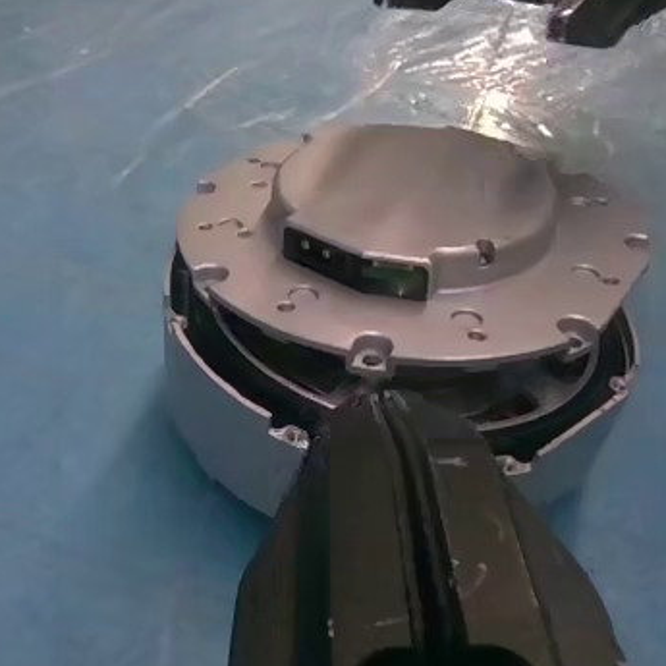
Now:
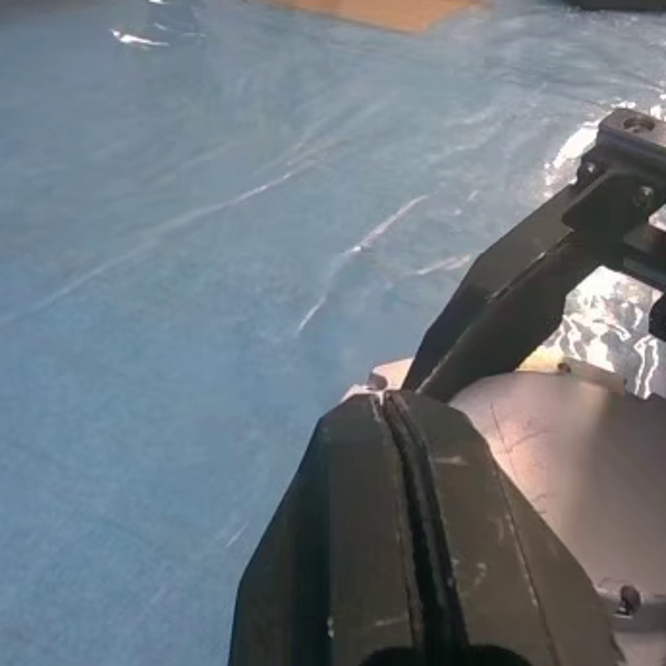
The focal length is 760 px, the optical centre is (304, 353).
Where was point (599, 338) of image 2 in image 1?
hidden
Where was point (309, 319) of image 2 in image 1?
[130, 170]
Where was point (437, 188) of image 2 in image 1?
[263, 56]
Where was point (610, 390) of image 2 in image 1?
moved
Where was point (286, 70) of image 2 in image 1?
out of view
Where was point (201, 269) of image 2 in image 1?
[23, 134]
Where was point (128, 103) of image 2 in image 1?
out of view
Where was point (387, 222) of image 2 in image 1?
[211, 87]
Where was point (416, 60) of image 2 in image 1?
out of view
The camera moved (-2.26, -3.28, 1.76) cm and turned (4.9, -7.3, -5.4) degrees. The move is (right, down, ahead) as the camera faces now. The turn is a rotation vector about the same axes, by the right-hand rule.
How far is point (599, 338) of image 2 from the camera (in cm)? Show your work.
Match in image 1: hidden, so can't triangulate
Depth ≈ 25.9 cm
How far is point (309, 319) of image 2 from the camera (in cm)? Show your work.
Match in image 1: (130, 170)
Lens distortion: small
Corrected for the turn = (130, 170) rotated by (-4.9, 7.3, 5.4) degrees = (246, 230)
Shift in y = 230 − 319 = -89 px
Pixels from centre = 230 − 353 = -123 px
Depth = (focal length × move down − pixels from centre × move ahead) ÷ shift = (760 × (-3.28) − (-123) × 1.76) ÷ (-89) = (-2492.8 − (-216.48)) ÷ (-89) = -2276.32 ÷ (-89) = 25.6 cm
